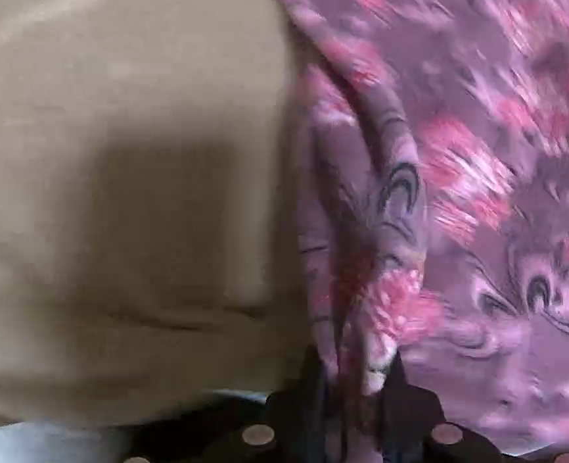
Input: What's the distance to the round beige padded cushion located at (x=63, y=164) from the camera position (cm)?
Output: 14.8 centimetres.
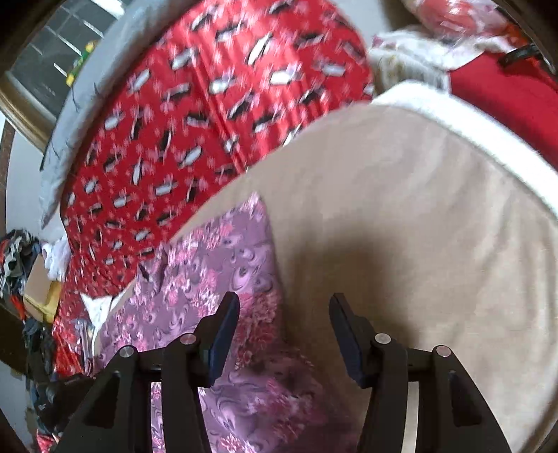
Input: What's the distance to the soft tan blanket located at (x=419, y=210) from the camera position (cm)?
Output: 13.6 centimetres.
